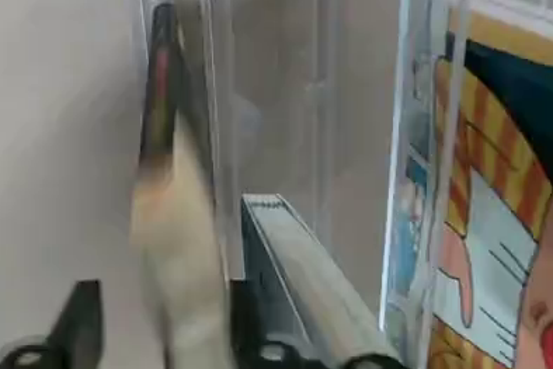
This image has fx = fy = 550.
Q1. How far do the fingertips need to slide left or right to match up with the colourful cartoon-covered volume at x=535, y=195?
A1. right: 8.0 centimeters

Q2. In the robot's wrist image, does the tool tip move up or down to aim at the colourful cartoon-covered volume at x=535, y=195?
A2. up

